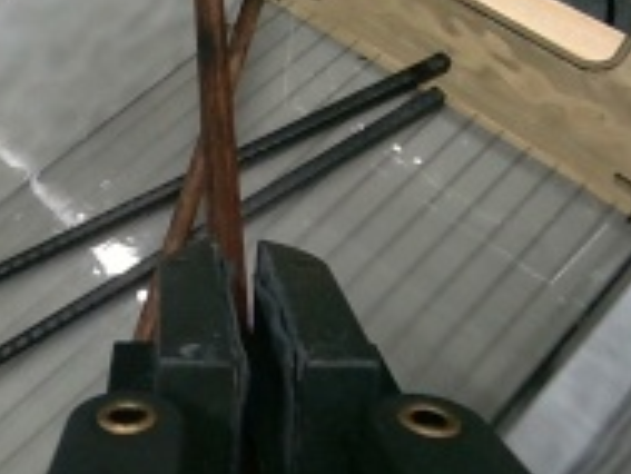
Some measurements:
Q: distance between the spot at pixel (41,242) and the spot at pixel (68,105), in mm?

45

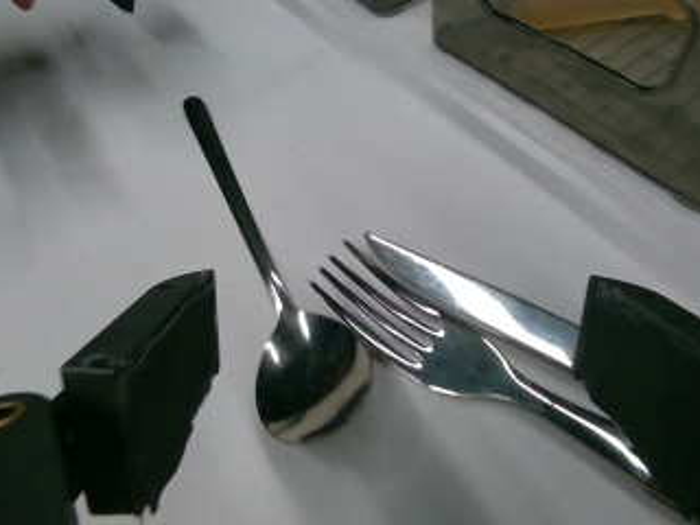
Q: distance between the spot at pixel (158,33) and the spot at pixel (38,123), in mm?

86

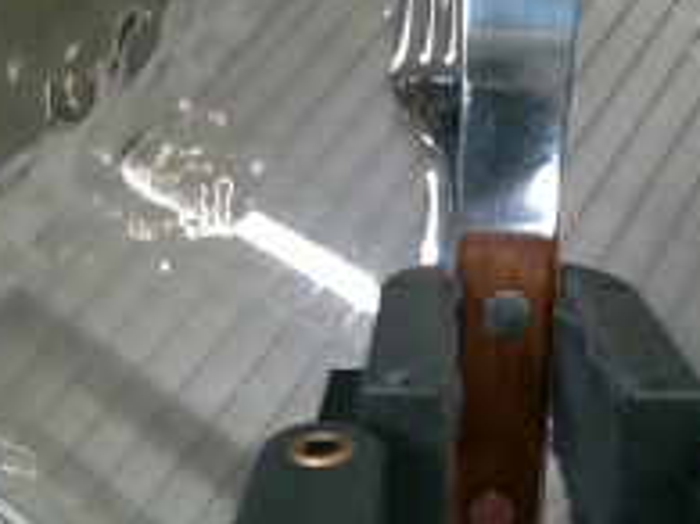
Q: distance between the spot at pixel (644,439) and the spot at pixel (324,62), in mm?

155

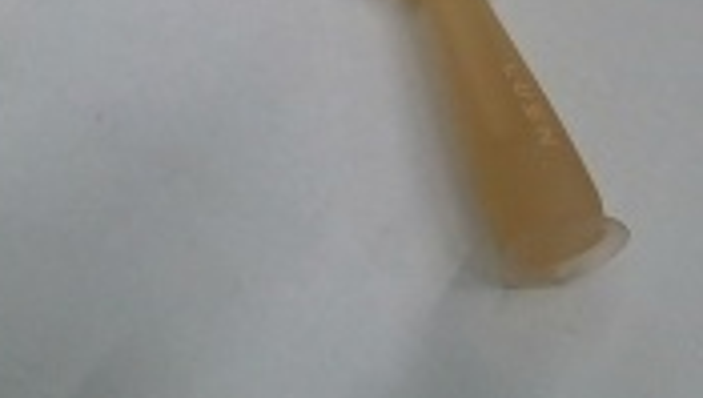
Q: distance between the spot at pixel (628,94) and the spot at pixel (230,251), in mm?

92

